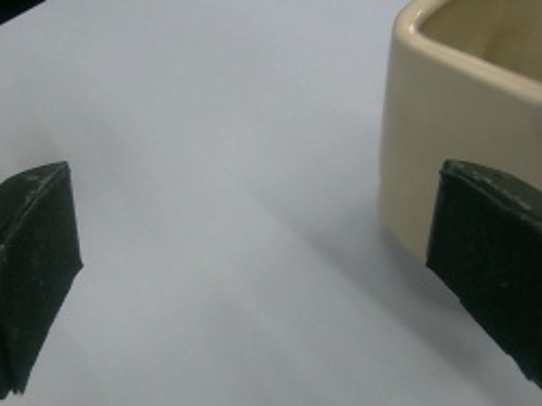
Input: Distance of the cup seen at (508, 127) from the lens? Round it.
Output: 0.14 m.
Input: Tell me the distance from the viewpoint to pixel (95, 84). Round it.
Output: 0.34 m.
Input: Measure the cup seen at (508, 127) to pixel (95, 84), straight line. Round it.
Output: 0.29 m.
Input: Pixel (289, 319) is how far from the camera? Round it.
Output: 0.21 m.
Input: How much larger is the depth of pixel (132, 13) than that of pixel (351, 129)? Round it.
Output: 0.12 m.
